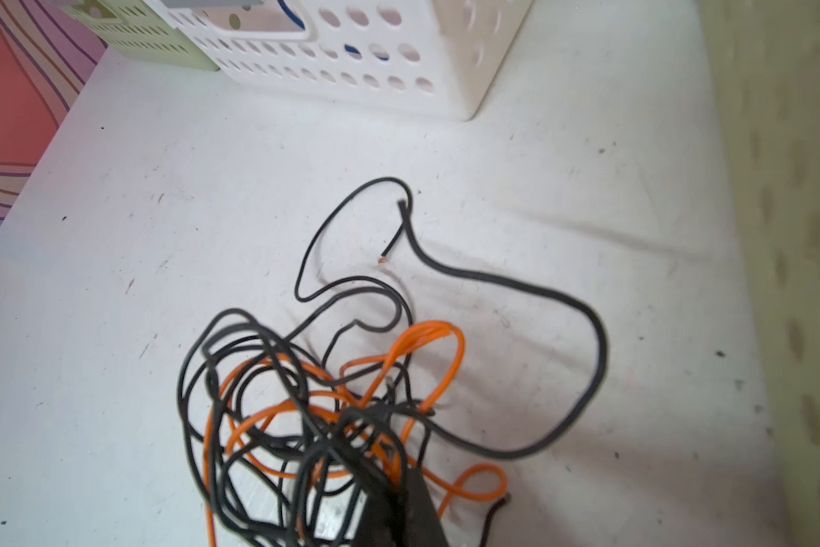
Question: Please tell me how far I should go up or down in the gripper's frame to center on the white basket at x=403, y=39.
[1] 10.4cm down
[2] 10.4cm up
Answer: 2

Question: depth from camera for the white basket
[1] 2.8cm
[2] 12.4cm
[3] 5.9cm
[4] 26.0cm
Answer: 2

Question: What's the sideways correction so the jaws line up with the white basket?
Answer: 0.6cm to the right

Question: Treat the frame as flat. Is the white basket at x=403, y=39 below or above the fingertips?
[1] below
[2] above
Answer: 2

